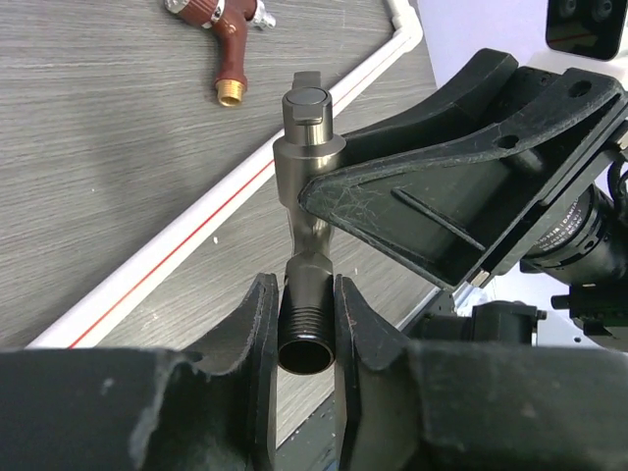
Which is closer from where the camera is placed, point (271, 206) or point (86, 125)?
point (86, 125)

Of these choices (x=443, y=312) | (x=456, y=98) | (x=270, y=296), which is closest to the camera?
(x=270, y=296)

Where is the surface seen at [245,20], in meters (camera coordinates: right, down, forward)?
(-0.059, -0.187, 0.328)

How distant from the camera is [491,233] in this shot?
0.529 ft

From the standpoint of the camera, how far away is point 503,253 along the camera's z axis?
172mm

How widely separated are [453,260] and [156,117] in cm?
23.3

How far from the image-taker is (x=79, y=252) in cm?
23.7

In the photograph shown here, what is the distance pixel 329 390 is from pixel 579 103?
13.06 inches

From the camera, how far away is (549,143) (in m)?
0.153

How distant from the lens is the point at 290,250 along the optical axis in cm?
36.8

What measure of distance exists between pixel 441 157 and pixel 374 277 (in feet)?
1.091

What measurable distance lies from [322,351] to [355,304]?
2.4cm

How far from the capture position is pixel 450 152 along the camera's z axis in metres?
0.148

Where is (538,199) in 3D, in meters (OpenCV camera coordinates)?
(0.090, -0.015, 0.155)

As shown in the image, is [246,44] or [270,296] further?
[246,44]

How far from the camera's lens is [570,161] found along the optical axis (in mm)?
148

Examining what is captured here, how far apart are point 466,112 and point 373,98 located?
341 mm

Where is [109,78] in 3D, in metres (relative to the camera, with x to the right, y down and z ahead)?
(-0.141, -0.108, 0.261)

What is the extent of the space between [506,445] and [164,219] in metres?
0.280

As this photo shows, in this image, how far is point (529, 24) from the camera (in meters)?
0.595

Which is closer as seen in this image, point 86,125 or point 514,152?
point 514,152

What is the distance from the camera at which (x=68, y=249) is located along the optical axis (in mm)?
233

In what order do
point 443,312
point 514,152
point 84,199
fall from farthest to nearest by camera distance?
point 443,312 > point 84,199 > point 514,152
